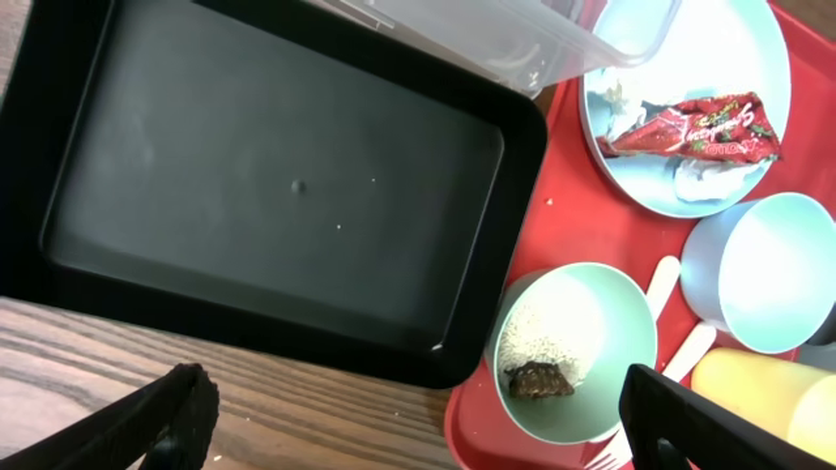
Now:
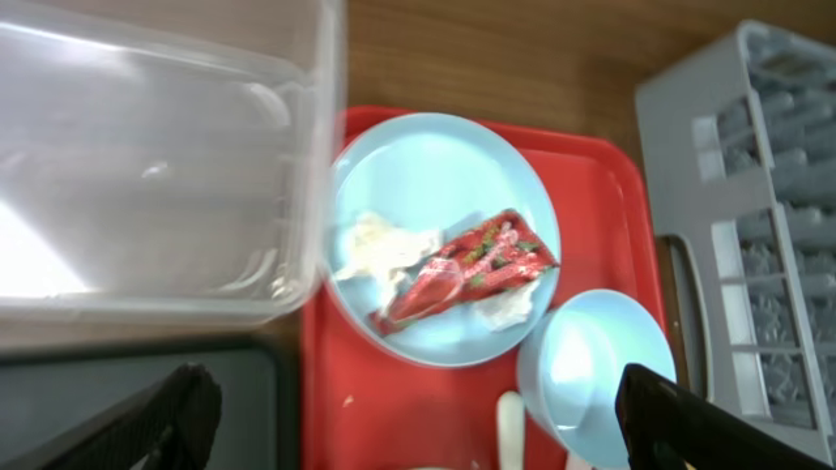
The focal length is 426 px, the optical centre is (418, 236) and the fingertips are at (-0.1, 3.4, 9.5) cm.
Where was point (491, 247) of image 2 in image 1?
[723, 121]
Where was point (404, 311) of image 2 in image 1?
[625, 145]
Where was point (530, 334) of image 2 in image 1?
[719, 214]
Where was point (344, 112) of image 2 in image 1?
out of view
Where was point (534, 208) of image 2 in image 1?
[771, 103]
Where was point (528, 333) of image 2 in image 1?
[718, 212]
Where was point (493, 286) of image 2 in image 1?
[712, 155]
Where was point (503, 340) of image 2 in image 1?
[692, 208]
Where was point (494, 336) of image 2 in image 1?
[680, 203]
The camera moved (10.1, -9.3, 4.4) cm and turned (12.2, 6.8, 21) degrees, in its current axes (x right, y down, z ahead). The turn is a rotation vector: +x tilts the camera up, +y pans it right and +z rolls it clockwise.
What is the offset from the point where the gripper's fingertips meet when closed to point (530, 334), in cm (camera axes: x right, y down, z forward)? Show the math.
In image 1: (719, 214)
Lens distortion: small
Corrected for the turn = (719, 214) rotated by (-12.2, -6.8, -21) degrees = (637, 212)
Disparity in y = 212 - 334 = -122 px
Pixels from centre = 212 - 236 = -24 px
Depth = (focal length · move down - pixels from centre · move ahead) / disparity = (426 · (-9.3) - (-24) · 4.4) / (-122) = (-3961.8 - (-105.6)) / (-122) = -3856.2 / (-122) = 31.6 cm
Right of the camera ≈ 8.4 cm
Down from the camera ≈ 7.4 cm
From the fingertips = (right, down, depth) - fingertips = (8.4, 7.4, 31.6) - (-0.1, 3.4, 9.5) = (8.5, 4.0, 22.1) cm
Would the fingertips close on that exact spot? no
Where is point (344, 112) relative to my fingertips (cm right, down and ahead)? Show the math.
In image 1: out of view, so can't triangulate
Depth by eye ≈ 31.2 cm
Right of the camera = (x - centre x) · depth / focal length = (344 - 418) · 31.2 / 426 = -5.4 cm
Down from the camera = (y - centre y) · depth / focal length = (112 - 236) · 31.2 / 426 = -9.1 cm
From the fingertips = (right, down, depth) - fingertips = (-5.4, -9.1, 31.2) - (-0.1, 3.4, 9.5) = (-5.3, -12.5, 21.7) cm
Would the fingertips close on that exact spot? no
